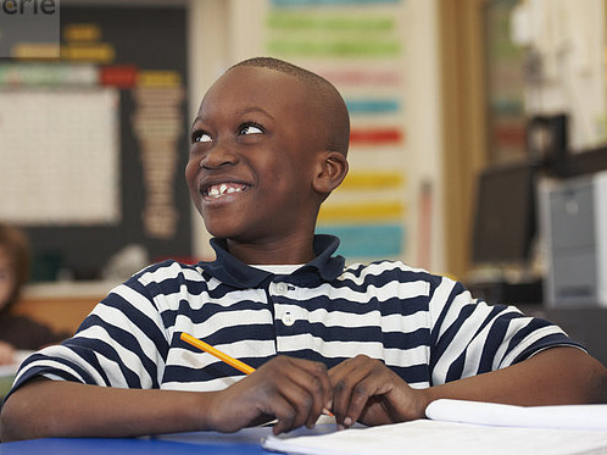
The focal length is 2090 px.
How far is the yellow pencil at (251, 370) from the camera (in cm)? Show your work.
Edges: (180, 333), (332, 416)
True size across the line of sight ≈ 15.1 cm
Apparent size = √((332 − 180)² + (416 − 333)²) = 173 px
Distance from the camera = focal length × true size ÷ apparent size = 2090 × 15.1 ÷ 173 = 182.4 cm
